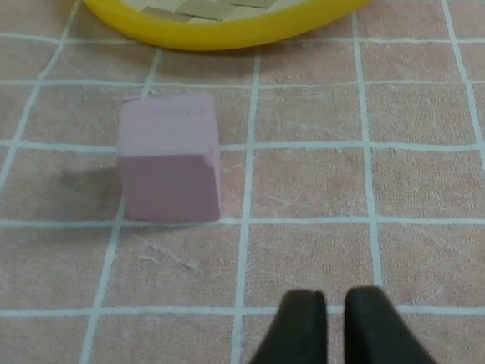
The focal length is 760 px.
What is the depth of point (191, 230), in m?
0.28
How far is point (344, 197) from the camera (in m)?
0.30
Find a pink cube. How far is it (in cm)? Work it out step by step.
Pixel: (169, 132)
Edges: (166, 97), (171, 223)
Apparent span = sqrt((171 - 166)^2 + (223 - 97)^2) = 126 px
Real span ≈ 4.7 cm
Distance from the camera = focal length * real span / apparent span = 760 * 4.7 / 126 = 28.3 cm
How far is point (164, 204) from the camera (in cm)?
28.0
